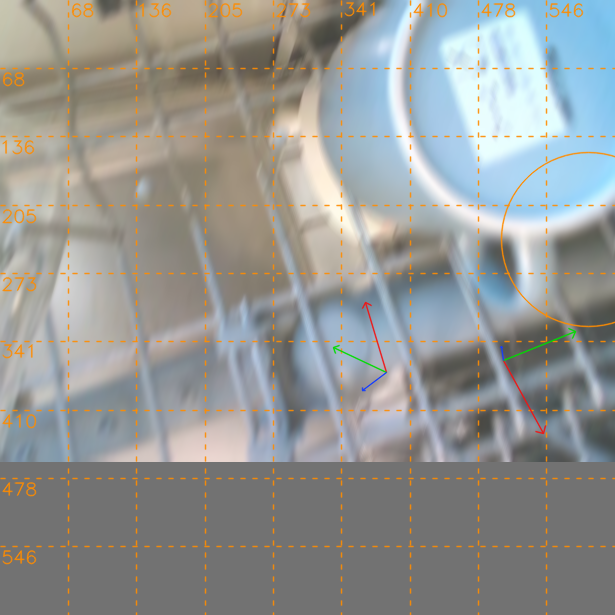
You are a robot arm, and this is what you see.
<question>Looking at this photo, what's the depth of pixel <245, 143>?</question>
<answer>approx. 59.3 centimetres</answer>
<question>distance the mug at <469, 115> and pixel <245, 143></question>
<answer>approx. 44.5 centimetres</answer>
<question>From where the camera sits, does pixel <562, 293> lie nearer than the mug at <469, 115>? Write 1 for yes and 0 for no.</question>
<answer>0</answer>
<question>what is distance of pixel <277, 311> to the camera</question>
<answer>approx. 24.3 centimetres</answer>
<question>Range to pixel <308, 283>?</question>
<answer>approx. 58.4 centimetres</answer>
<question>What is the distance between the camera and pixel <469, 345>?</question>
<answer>approx. 24.1 centimetres</answer>
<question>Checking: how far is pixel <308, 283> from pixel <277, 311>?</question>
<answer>approx. 34.2 centimetres</answer>
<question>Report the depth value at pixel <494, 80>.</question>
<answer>approx. 16.4 centimetres</answer>
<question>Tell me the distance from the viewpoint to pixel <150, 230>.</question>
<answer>approx. 55.2 centimetres</answer>
